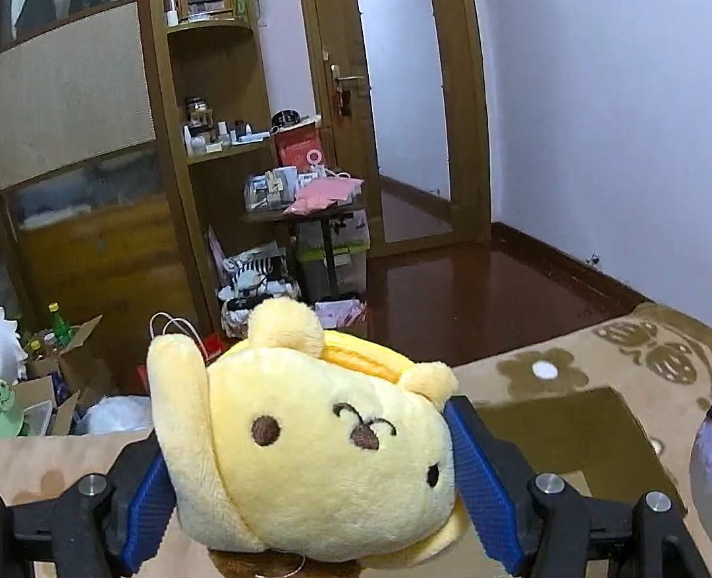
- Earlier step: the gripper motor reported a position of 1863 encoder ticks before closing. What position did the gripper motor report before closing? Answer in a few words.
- 1863 encoder ticks
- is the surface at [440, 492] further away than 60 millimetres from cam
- Yes
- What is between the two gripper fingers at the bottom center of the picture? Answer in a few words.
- A yellow plush toy
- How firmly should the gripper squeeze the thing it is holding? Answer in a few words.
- Gently, since it is soft
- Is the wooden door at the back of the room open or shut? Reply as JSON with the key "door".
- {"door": "shut"}
